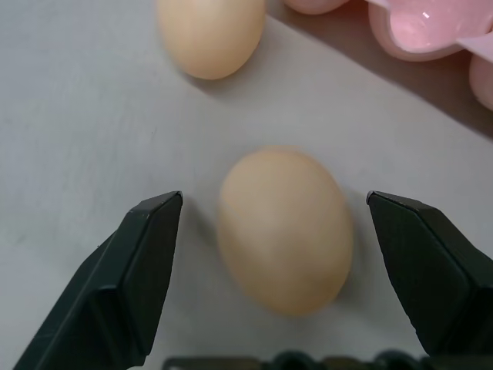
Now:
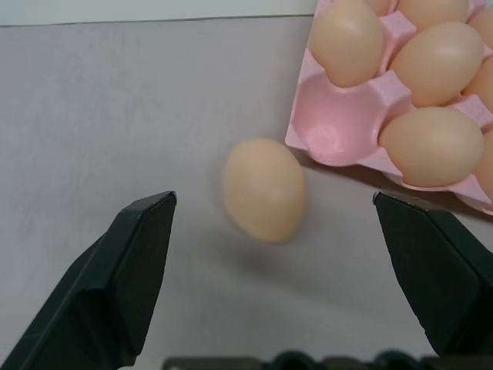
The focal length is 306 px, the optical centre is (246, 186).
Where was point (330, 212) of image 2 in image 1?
[296, 84]
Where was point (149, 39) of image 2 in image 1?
out of view
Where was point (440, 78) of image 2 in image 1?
out of view
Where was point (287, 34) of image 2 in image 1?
out of view
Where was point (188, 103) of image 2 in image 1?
out of view
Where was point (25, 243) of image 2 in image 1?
out of view
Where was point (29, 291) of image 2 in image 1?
out of view
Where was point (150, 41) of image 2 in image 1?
out of view
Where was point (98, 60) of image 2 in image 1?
out of view
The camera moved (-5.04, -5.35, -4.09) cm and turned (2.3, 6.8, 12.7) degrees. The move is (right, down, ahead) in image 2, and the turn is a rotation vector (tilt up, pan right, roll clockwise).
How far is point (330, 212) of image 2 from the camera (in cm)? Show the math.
In image 1: (296, 84)
Lens distortion: small
Corrected for the turn = (296, 84) rotated by (-2.3, -6.8, -12.7) degrees = (237, 94)
Shift in y = 94 - 212 = -118 px
Pixels from centre = 94 - 186 = -92 px
Depth = (focal length · move down - pixels from centre · move ahead) / shift = (306 · (-5.35) - (-92) · (-4.09)) / (-118) = (-1637.1 - 376.28) / (-118) = -2013.38 / (-118) = 17.1 cm
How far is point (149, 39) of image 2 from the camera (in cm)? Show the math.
In image 1: out of view, so can't triangulate
Depth ≈ 18.9 cm
